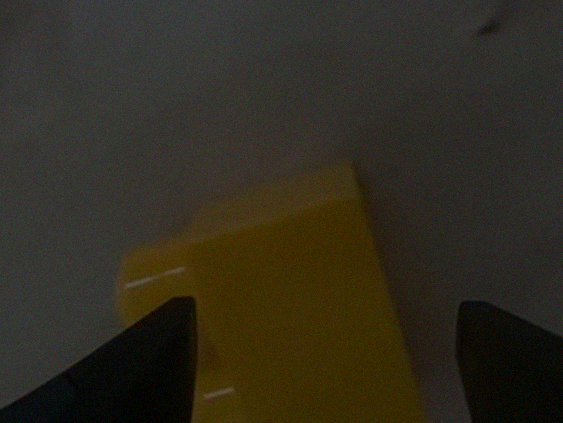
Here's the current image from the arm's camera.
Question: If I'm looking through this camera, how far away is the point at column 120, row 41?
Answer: 146 mm

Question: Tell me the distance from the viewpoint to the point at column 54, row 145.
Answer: 153 mm

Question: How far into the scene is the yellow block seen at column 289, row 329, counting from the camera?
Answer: 128 mm

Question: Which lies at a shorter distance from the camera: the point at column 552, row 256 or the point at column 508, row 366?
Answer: the point at column 508, row 366

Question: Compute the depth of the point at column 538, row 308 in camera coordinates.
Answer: 161 mm

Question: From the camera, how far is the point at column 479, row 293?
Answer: 160 mm

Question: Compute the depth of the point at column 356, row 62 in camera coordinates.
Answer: 145 mm

